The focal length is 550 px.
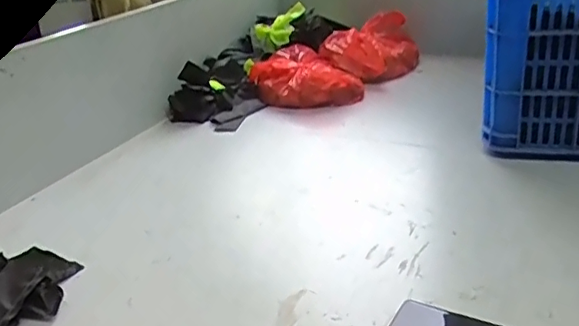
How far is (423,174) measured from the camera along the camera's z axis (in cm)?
85.7

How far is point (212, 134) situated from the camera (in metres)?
1.117

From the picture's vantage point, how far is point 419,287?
0.624m

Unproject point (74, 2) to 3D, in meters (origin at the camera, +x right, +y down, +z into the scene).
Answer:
(-0.789, -0.590, 2.014)

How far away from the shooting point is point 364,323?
583 millimetres

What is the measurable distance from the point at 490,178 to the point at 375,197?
18.8 centimetres

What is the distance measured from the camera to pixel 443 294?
60.8cm

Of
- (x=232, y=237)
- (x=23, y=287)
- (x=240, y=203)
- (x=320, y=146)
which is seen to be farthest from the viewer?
(x=320, y=146)

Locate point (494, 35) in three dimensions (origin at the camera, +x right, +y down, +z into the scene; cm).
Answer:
(29.6, -18.4, 79.2)

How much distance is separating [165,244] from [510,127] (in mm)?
539

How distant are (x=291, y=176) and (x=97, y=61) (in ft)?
1.929

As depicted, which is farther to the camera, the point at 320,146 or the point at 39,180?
the point at 39,180

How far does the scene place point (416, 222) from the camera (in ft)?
2.403

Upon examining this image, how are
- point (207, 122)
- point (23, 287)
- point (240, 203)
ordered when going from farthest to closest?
point (207, 122) > point (240, 203) > point (23, 287)

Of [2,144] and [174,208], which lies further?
[2,144]

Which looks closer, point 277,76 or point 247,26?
point 277,76

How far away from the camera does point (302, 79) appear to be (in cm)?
115.2

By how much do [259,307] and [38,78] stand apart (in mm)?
910

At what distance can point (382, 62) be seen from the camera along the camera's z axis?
1.219m

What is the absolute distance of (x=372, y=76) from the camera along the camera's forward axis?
1233mm

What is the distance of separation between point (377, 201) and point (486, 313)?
271 millimetres

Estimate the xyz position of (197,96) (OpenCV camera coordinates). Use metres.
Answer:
(-0.194, -0.141, 1.163)

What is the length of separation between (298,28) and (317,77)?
25.8 cm
